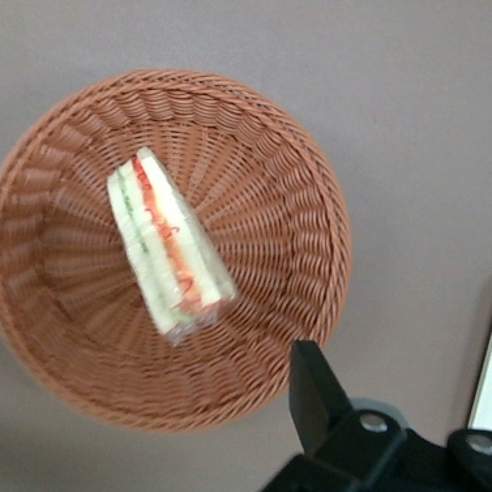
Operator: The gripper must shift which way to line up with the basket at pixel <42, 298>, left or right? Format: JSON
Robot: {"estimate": "left"}
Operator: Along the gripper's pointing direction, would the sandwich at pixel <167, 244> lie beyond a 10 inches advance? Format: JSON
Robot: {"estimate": false}
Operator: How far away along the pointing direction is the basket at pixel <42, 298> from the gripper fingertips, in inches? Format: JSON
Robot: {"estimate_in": 10.4}
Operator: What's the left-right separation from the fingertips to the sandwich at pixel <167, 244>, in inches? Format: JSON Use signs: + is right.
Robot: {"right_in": 0.1}
